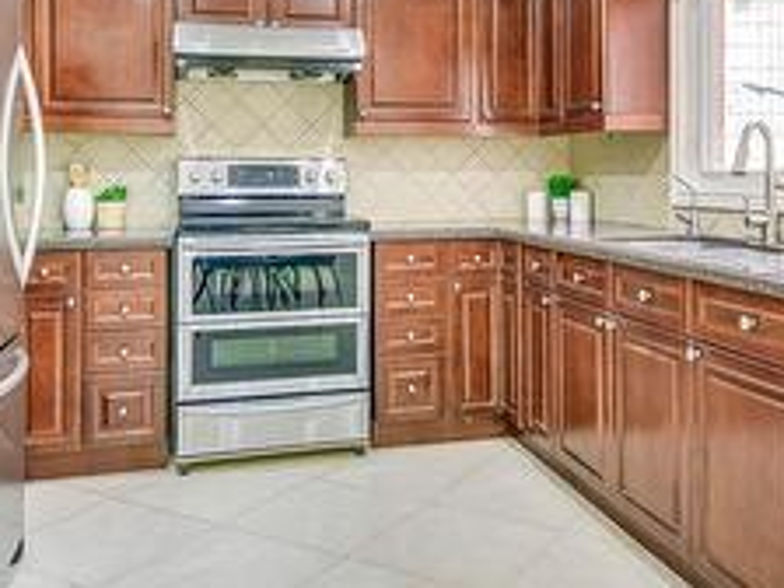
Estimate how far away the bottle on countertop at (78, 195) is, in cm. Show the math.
Endpoints: (78, 162), (78, 237)
True size ≈ 33.2 cm
Size in the image = 237 - 162 = 75 px
Focal length ≈ 870 px
Depth = focal length * true size / size in the image = 870 * 33.2 / 75 = 385.1 cm
